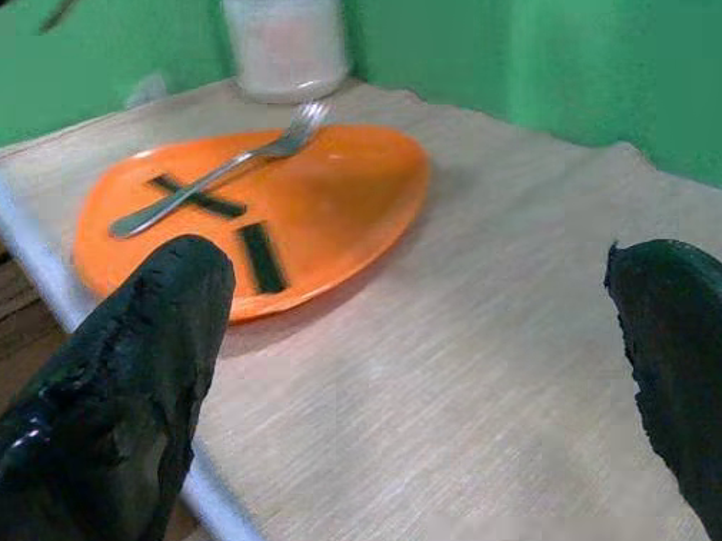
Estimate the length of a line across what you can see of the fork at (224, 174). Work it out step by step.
Actual span ≈ 17.6 cm
Edges: (123, 238), (326, 111)
Span in the image = √((326 - 123)² + (238 - 111)²) = 239 px
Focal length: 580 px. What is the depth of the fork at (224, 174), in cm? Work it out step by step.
Depth = focal length · actual span / span in the image = 580 · 17.6 / 239 = 42.7 cm
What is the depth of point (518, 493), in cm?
21.0
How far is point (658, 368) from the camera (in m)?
0.084
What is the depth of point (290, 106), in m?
0.543
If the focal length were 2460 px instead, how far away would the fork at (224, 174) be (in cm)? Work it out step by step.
Depth = focal length · actual span / span in the image = 2460 · 17.6 / 239 = 181.2 cm
